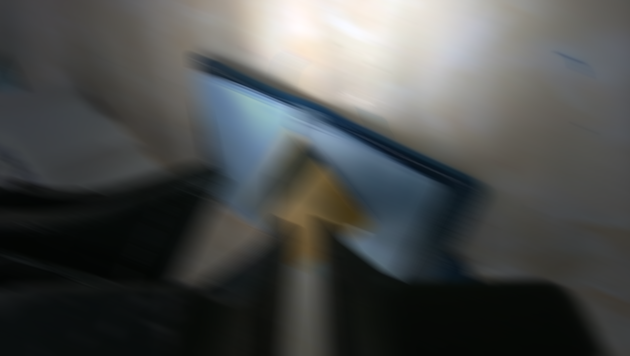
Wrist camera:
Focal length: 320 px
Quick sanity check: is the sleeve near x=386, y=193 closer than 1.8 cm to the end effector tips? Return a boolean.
False

